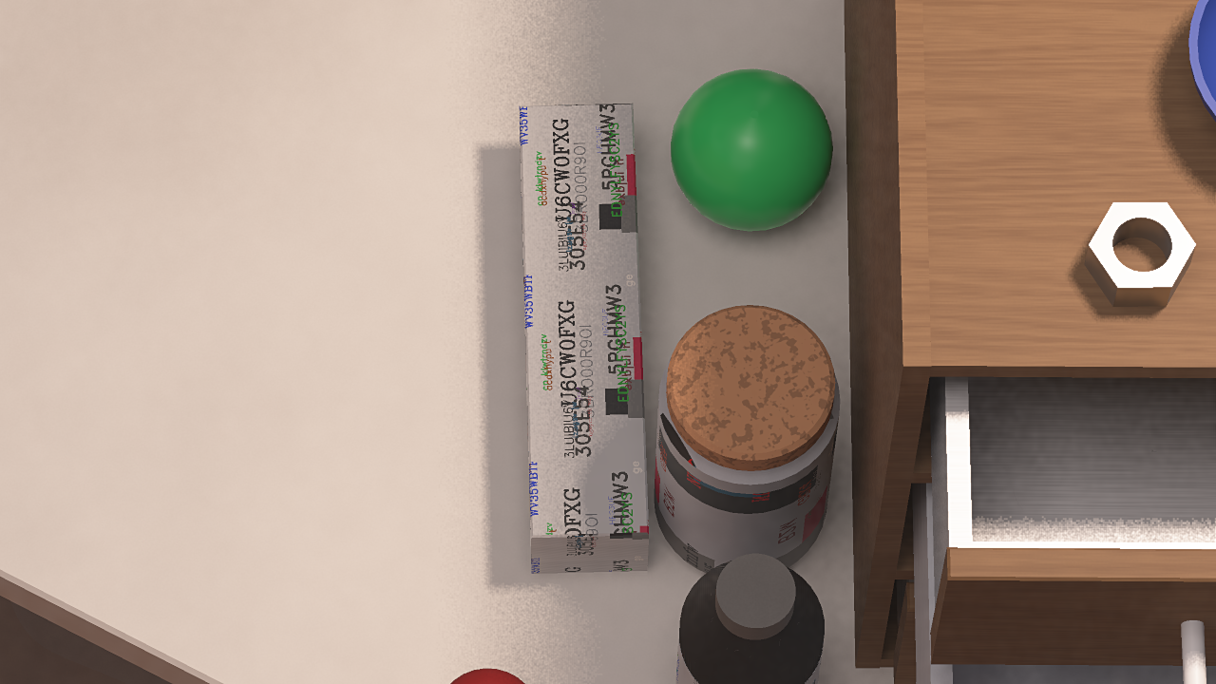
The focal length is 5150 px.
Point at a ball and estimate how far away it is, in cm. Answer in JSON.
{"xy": [751, 149], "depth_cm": 207.9}
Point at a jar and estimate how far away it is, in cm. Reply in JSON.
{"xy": [745, 438], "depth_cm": 195.7}
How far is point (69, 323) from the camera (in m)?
2.116
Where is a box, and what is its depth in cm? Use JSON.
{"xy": [583, 339], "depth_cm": 206.9}
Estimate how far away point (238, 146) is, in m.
2.148
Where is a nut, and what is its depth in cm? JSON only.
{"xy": [1148, 227], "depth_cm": 178.5}
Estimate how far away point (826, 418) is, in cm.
196.5
